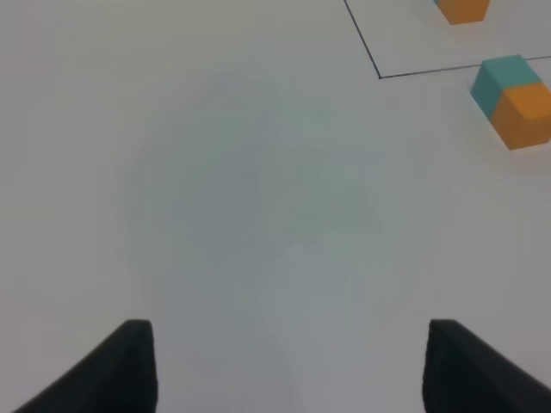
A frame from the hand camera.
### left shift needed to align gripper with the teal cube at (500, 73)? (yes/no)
No

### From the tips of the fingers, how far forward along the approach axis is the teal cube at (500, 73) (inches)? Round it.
About 16 in

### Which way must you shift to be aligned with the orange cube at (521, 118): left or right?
Right

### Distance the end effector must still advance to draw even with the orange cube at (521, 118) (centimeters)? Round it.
About 35 cm

